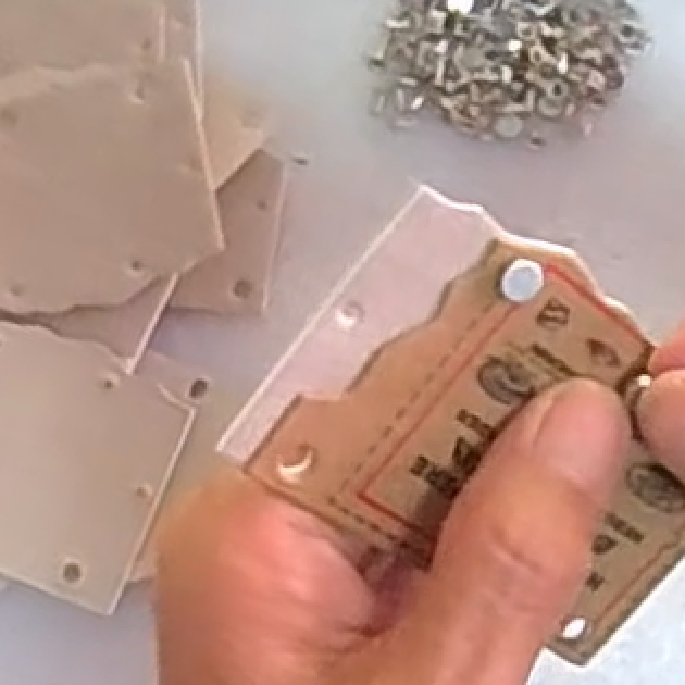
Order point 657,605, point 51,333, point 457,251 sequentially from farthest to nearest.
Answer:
point 51,333
point 657,605
point 457,251

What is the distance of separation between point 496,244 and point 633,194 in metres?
0.15

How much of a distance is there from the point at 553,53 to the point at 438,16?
3.3 cm

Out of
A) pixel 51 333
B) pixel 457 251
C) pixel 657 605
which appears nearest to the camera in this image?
pixel 457 251

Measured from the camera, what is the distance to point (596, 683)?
31.1cm

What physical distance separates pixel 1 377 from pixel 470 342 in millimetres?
163

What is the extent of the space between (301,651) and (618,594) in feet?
0.21

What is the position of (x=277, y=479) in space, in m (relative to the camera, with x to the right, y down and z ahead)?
(-0.010, 0.021, 0.217)

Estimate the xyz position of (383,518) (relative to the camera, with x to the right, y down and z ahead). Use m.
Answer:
(0.007, 0.028, 0.227)

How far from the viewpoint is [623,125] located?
13.95 inches

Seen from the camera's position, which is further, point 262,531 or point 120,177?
point 120,177

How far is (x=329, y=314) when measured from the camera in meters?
0.21

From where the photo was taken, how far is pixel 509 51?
36.1 centimetres

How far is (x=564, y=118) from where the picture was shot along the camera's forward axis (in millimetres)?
356

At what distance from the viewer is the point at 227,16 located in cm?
38.4

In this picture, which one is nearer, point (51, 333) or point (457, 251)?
point (457, 251)

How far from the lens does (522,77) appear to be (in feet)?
1.18

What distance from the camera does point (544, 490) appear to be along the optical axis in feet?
0.70

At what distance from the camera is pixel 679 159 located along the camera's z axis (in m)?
0.35

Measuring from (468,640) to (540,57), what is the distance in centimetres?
19.6

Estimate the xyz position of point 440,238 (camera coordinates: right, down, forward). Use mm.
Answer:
(15, -16, 209)
